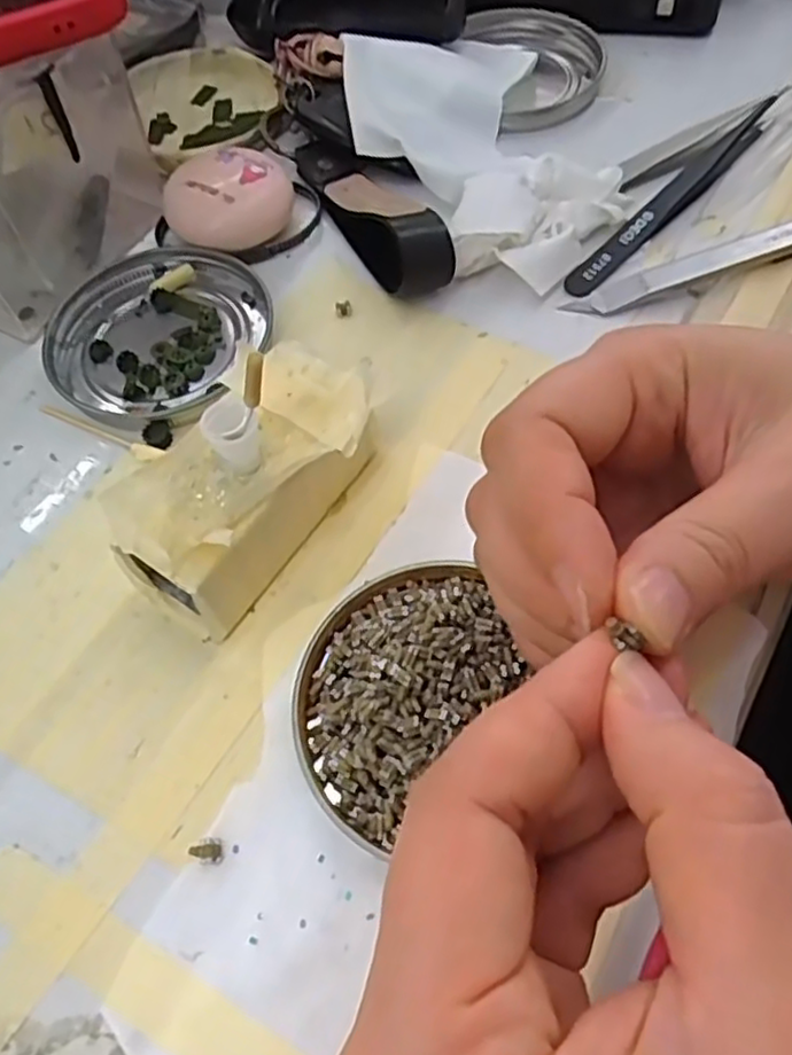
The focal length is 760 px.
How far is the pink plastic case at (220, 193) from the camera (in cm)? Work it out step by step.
Edges: (163, 199), (294, 199)
Actual size across the view ≈ 5.0 cm
Size in the image = 294 - 163 = 131 px
Distance from the camera = focal length · actual size / size in the image = 760 · 5.0 / 131 = 29.0 cm
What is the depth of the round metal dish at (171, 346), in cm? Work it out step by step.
Edges: (79, 411), (234, 257)
Actual size across the view ≈ 7.9 cm
Size in the image = √((234 - 79)² + (411 - 257)²) = 218 px
Distance from the camera = focal length · actual size / size in the image = 760 · 7.9 / 218 = 27.5 cm
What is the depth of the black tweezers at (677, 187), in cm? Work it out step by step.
Edges: (571, 295), (784, 92)
Actual size across the view ≈ 11.3 cm
Size in the image = √((784 - 571)² + (295 - 92)²) = 294 px
Distance from the camera = focal length · actual size / size in the image = 760 · 11.3 / 294 = 29.2 cm
